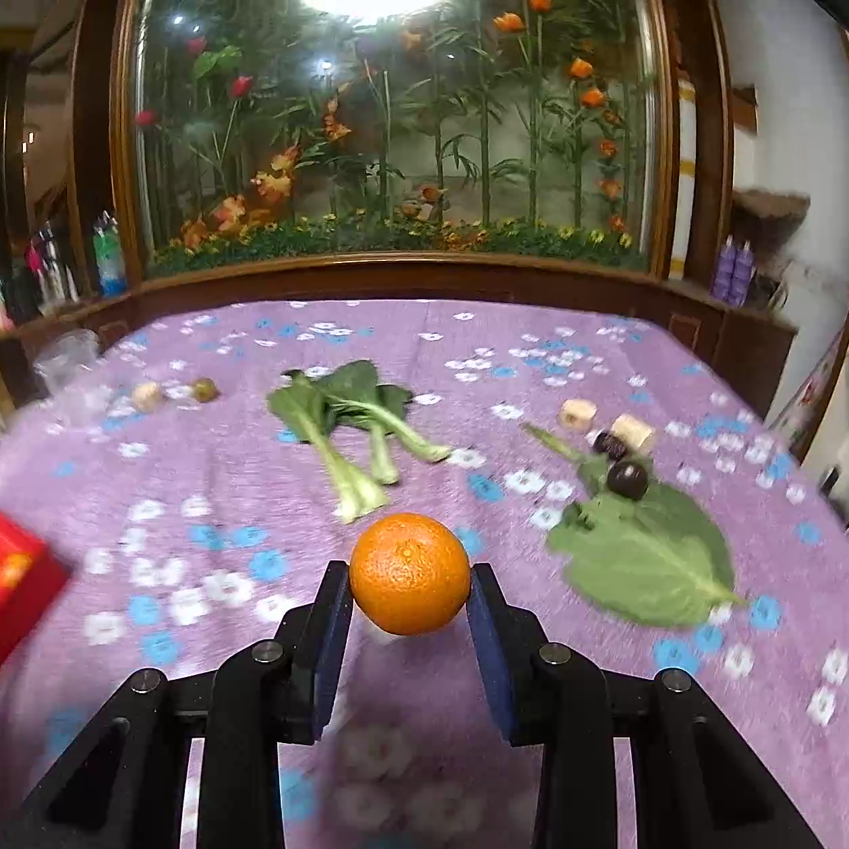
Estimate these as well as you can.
From the camera's view, the space between the orange at (x=409, y=567) and the olive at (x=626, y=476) lies on which side of the olive, right or left?
left

For a vector drawn from the orange at (x=409, y=567) to the olive in image coordinates, does its horizontal component point right or left?
right

If the items were listed from top to bottom as they appear in the image, would the beige chunk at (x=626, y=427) come before the orange at (x=409, y=567)?
yes

If this picture were rotated 90 degrees clockwise, which of the beige chunk or the orange at (x=409, y=567) would be further left?
the orange

